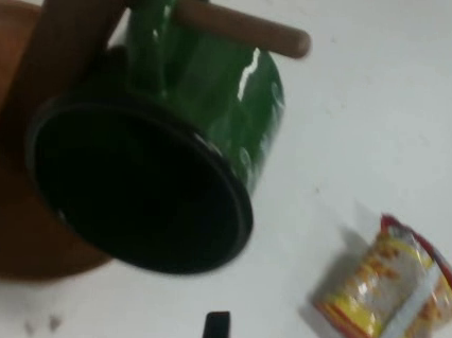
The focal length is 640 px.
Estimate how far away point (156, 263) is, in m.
0.269
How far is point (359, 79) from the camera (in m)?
0.480
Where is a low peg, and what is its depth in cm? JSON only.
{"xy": [241, 27], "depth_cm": 20.9}
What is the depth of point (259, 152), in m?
0.250
